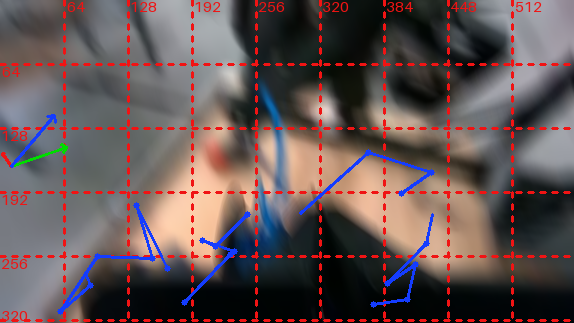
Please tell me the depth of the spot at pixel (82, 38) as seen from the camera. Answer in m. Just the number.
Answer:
2.39
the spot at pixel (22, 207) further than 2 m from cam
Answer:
Nope
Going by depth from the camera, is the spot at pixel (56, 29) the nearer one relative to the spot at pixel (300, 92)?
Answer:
Nope
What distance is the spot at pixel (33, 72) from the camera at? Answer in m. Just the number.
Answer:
1.47
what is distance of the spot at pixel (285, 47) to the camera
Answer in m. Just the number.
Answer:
0.14
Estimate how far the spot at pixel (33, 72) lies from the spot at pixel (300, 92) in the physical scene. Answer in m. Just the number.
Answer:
1.92
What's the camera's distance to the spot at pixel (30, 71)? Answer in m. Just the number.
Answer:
1.45
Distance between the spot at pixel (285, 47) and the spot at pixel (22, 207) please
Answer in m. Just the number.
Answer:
1.85
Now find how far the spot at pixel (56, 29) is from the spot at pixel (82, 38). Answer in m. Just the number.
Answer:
0.78
